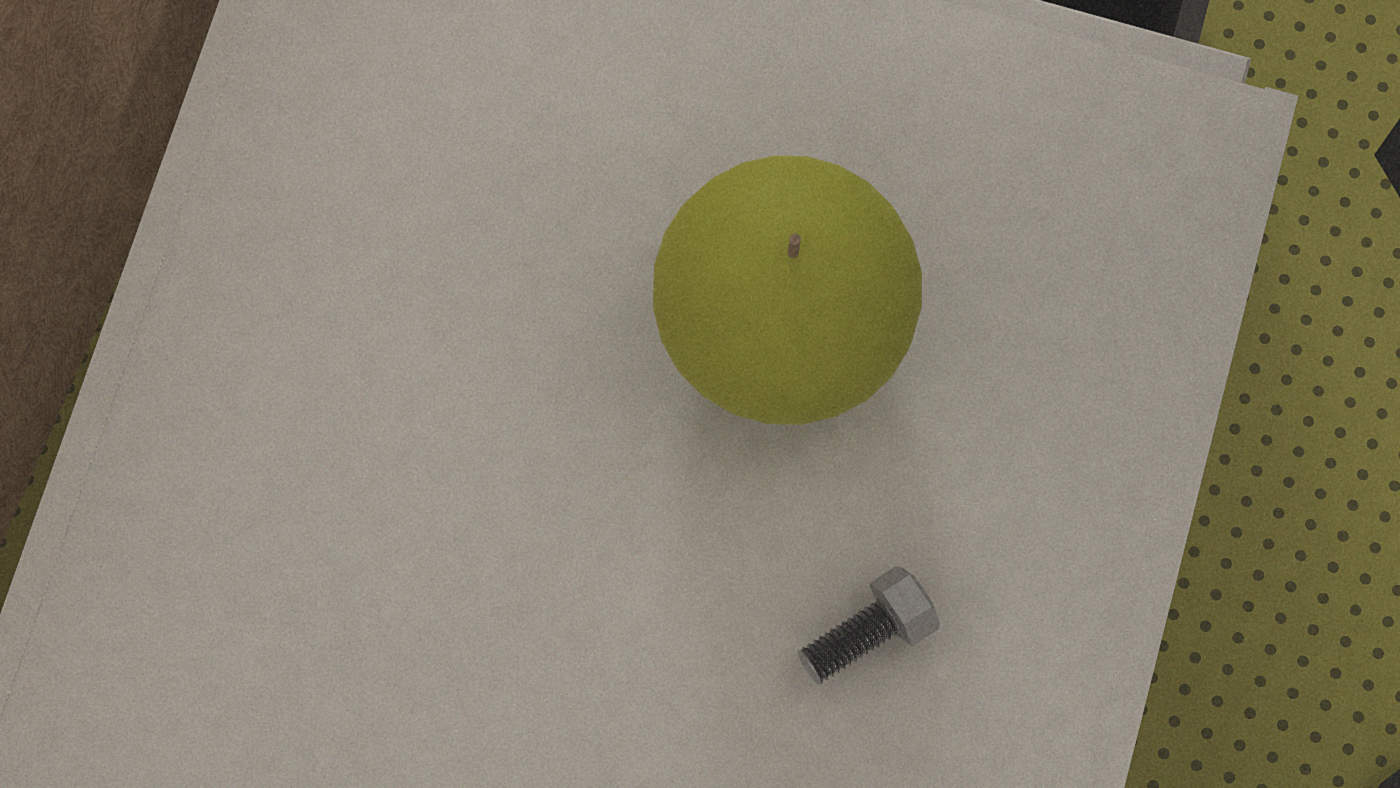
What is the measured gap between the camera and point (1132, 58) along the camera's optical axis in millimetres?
740

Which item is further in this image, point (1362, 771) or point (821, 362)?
point (1362, 771)

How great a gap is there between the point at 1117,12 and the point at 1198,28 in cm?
10.4

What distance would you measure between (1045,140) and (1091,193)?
1.8 cm

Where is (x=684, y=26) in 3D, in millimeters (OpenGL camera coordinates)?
(-4, 92, -740)

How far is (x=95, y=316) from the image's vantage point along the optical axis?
38.89 inches

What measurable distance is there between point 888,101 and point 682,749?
0.557 ft

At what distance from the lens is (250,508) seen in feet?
2.318

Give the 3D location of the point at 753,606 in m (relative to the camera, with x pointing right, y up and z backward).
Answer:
(0.013, -0.050, -0.702)

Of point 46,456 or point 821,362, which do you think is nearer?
point 821,362

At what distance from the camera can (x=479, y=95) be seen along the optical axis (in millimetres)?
734

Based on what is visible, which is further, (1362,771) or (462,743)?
(1362,771)

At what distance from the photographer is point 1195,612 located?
38.41 inches

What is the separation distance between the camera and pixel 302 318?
71.9cm

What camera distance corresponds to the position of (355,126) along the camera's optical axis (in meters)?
0.732

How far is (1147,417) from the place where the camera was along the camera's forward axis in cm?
71.6
